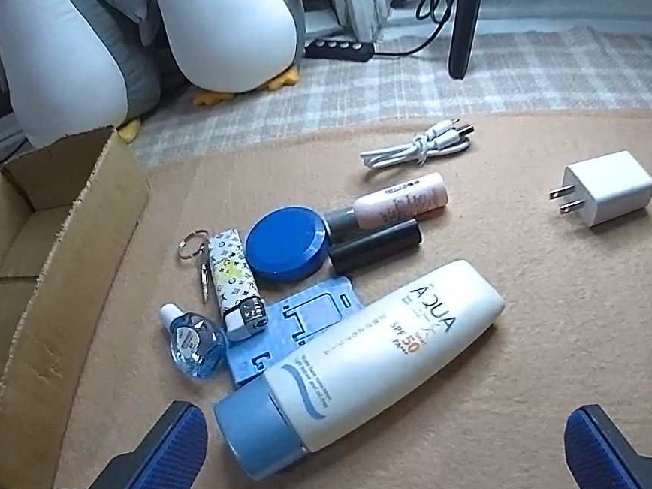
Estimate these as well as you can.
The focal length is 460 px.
Question: Suppose the picture is rotated 270 degrees clockwise. Is the white charger then in the top or bottom half?
Answer: top

Question: To stop the white charger from being pushed sideways into the small blue bottle located at column 192, row 345, which side of the white charger should a stopper go on, left or right, as the camera sees it?
Answer: left

Question: Suppose the lighter got nudged directly away from the black tube located at column 375, row 244. Would it move to the left or right in the image?
Answer: left

Question: If the pink tube located at column 401, row 206 is struck on the side facing away from the small blue bottle located at column 192, row 345, which way does it get knocked from the camera's view, left or right?
Answer: left

Question: Which direction, left or right, would the lighter need to go to end up on the other side of the pink tube located at column 401, row 206 as seen by the camera?
Answer: right

